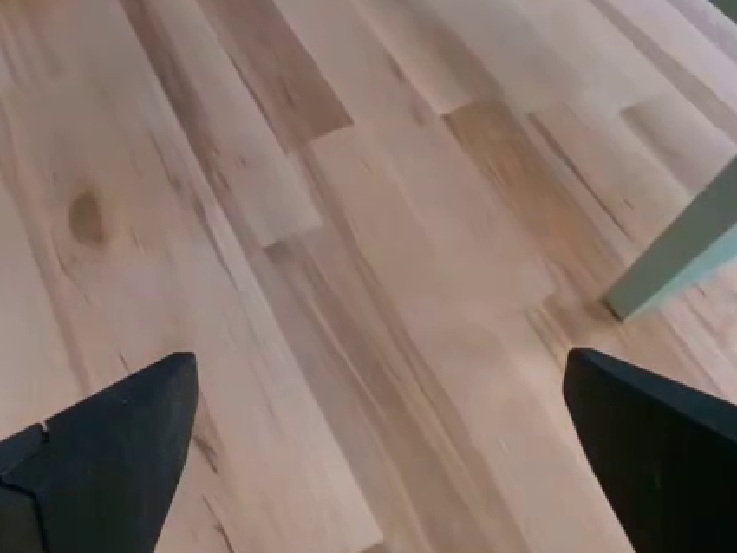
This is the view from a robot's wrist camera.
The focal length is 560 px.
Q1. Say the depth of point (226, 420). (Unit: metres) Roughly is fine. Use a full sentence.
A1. The range from the camera to point (226, 420) is 0.25 metres.

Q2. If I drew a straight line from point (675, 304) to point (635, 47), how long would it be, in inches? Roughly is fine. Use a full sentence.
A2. The estimated distance from point (635, 47) to point (675, 304) is 7 inches.

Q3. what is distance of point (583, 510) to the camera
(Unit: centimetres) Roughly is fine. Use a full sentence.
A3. The distance between the lens and point (583, 510) is 24 centimetres.

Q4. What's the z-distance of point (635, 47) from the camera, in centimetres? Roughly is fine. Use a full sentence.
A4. Along the camera's viewing axis, point (635, 47) is 35 centimetres out.

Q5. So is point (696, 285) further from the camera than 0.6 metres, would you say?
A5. no

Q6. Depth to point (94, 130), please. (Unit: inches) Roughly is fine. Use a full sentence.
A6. From where the picture was taken, point (94, 130) is about 12 inches away.

